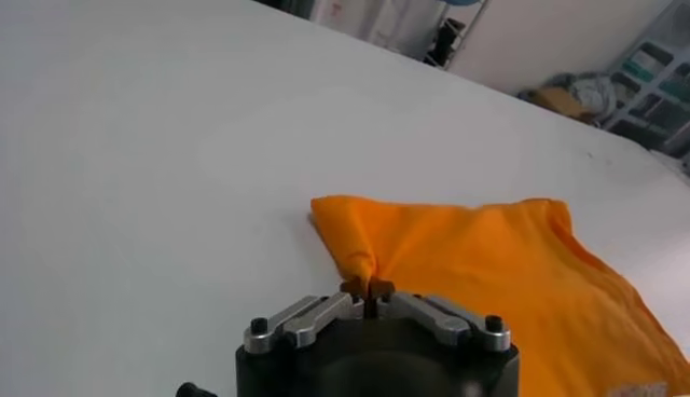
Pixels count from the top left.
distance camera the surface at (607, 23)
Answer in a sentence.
The surface at (607, 23) appears at a camera distance of 83.0 inches.
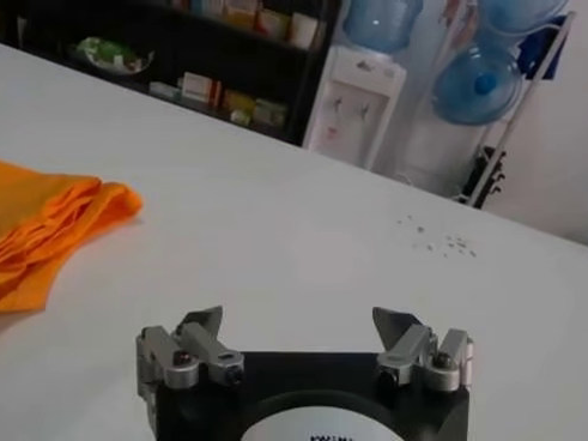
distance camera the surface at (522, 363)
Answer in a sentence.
The surface at (522, 363) appears at a camera distance of 13.8 inches.
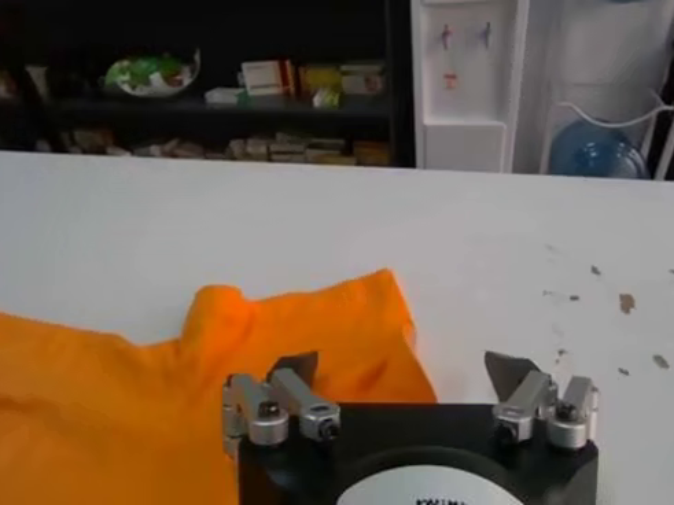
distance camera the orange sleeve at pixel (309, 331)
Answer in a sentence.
The orange sleeve at pixel (309, 331) appears at a camera distance of 10.7 inches.
